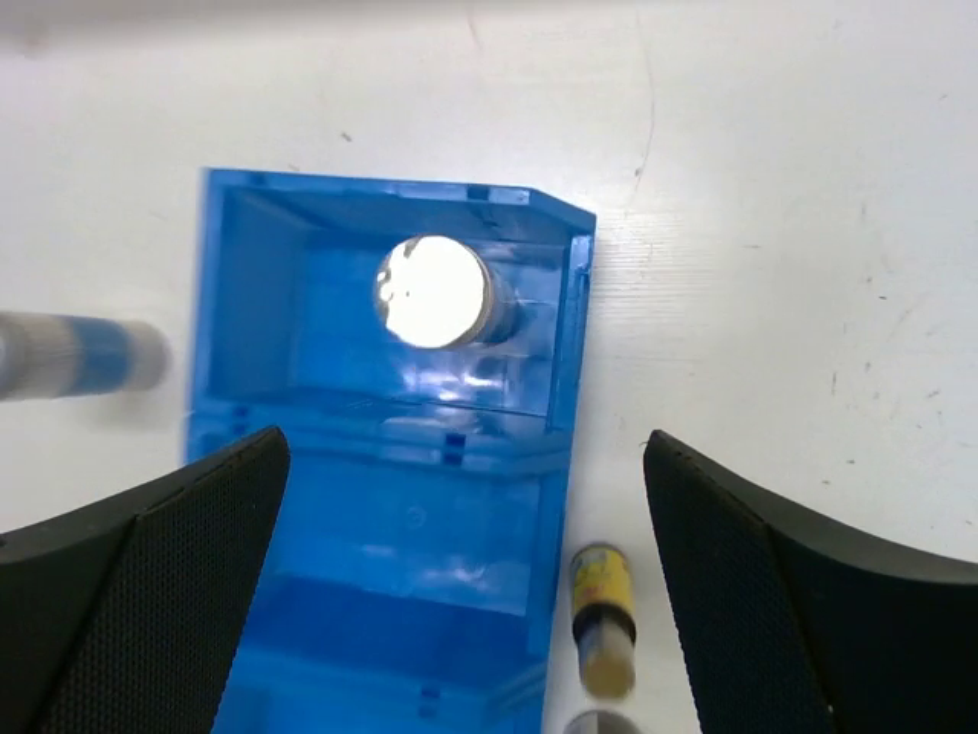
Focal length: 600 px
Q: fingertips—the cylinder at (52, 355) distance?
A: 36.4 cm
